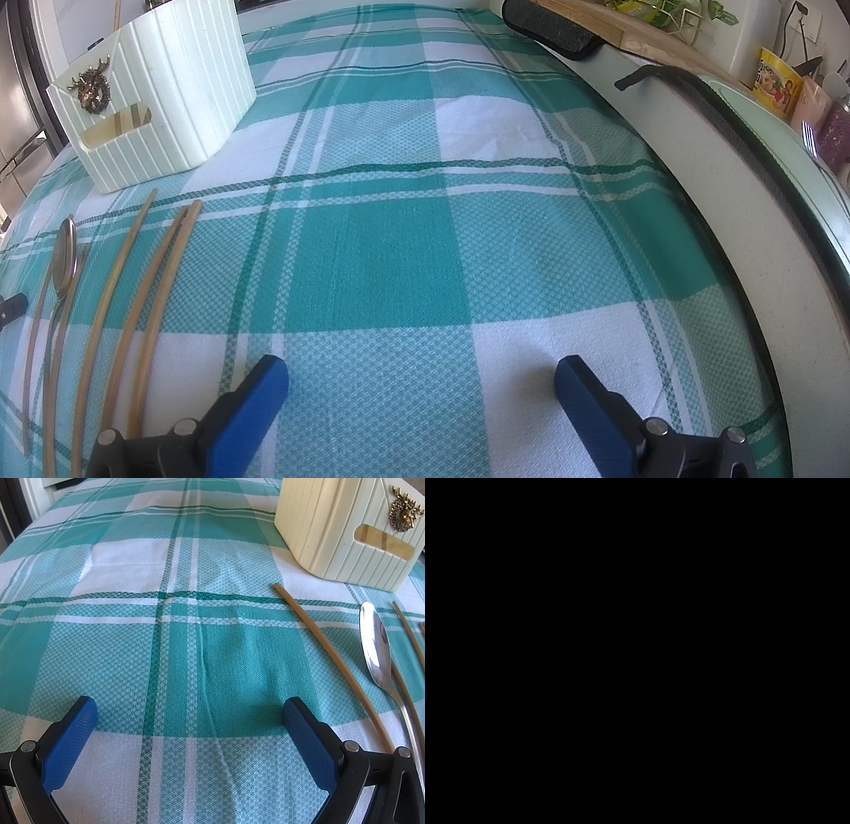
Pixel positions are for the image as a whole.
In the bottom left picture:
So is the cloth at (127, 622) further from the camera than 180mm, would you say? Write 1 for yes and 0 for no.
0
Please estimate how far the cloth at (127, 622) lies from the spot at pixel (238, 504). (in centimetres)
~24cm
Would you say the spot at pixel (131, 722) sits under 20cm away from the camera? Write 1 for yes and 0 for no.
1
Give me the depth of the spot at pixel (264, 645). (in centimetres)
~14cm
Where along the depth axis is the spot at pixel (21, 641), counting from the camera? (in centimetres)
~12cm
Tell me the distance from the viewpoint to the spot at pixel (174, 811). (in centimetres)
~8cm
